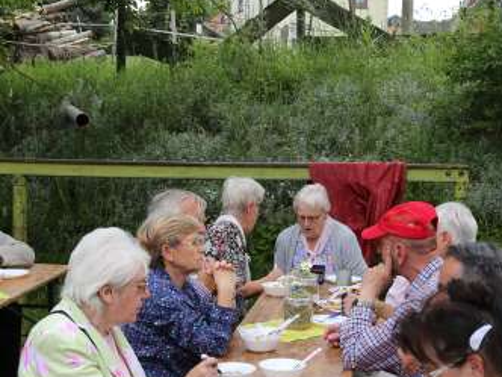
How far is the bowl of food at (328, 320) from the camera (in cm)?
410.2
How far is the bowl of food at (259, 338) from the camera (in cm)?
353.7
